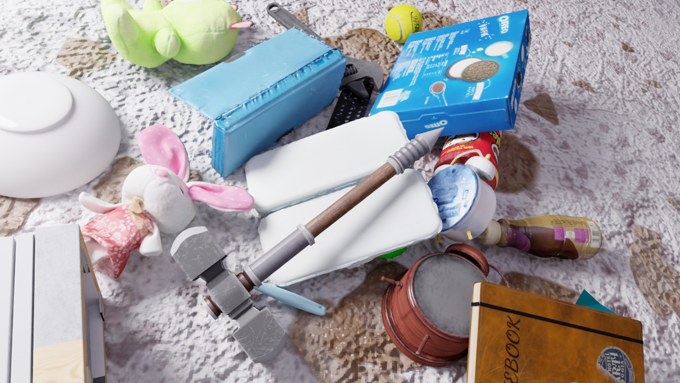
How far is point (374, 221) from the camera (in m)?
0.555
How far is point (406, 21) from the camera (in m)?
0.830
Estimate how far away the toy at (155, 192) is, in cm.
52.1
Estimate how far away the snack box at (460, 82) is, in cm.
73.0
